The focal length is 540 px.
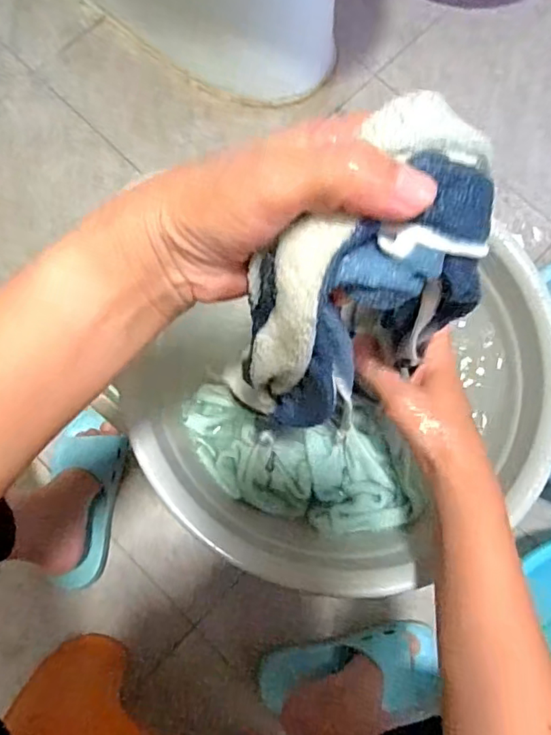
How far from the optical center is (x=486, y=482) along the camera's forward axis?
1.100 feet

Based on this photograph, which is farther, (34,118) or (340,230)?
(34,118)

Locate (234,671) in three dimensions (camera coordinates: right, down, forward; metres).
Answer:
(-0.050, 0.371, 0.664)

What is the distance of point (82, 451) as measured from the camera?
672mm

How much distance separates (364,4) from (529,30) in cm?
27.3

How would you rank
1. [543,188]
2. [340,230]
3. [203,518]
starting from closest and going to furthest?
1. [340,230]
2. [203,518]
3. [543,188]

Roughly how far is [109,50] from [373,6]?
1.422 ft

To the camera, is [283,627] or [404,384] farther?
[283,627]

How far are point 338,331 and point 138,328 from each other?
0.088 metres

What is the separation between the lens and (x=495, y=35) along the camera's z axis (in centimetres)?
88.7

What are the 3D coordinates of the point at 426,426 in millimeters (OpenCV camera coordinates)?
(95, 37, 344)

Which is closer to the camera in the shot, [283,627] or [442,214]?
[442,214]

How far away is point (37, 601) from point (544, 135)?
97.4 centimetres

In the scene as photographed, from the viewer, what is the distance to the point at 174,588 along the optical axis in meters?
0.689

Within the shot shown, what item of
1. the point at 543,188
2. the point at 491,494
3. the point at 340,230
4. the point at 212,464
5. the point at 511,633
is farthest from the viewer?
the point at 543,188

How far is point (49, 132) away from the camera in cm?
82.5

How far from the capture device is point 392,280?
0.627 ft

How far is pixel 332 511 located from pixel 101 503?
1.184 feet

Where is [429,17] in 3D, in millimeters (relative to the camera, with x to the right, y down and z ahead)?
(254, -578, 898)

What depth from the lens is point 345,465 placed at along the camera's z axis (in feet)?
1.501

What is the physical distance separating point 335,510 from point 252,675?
354 mm

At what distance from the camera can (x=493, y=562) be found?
0.307 metres

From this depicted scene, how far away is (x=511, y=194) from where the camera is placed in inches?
32.74
